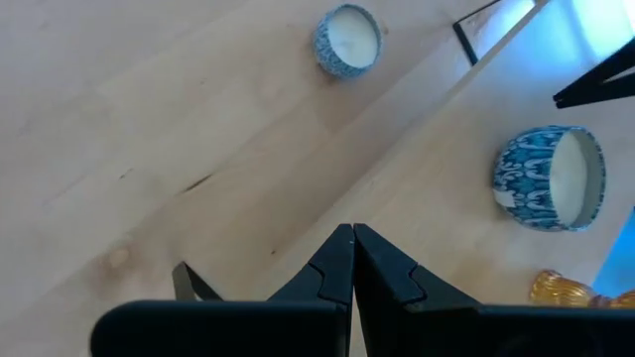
[request] Range to the candle stick holder near (557, 291)? Use a full sentence.
[reply] The distance from the camera to the candle stick holder near (557, 291) is 207 mm.
[request] Range to the white patterned pot near (347, 36)? Use a full sentence.
[reply] The distance from the camera to the white patterned pot near (347, 36) is 290 mm.
[request] Range to the blue-patterned holder near (523, 164)? Use a full sentence.
[reply] The distance from the camera to the blue-patterned holder near (523, 164) is 176 mm.
[request] Can I get the width of the blue-patterned holder near (523, 164)? Tell me briefly.
[reply] The width of the blue-patterned holder near (523, 164) is 63 mm.
[request] For the log: distance between the blue-patterned holder near (523, 164) and the candle stick holder near (557, 291)? Use a full sentence.
[reply] The estimated distance from the candle stick holder near (557, 291) to the blue-patterned holder near (523, 164) is 97 mm.
